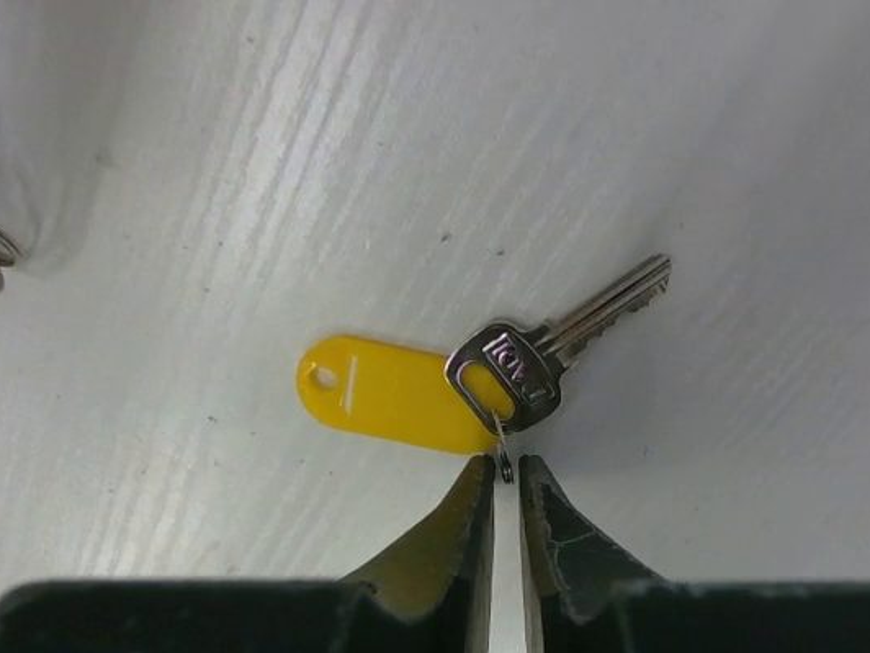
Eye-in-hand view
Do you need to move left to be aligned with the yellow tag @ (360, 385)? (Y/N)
Y
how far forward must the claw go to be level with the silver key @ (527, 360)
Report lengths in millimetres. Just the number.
12
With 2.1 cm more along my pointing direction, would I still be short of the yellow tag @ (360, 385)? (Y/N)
N
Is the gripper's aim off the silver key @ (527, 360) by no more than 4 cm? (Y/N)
Y
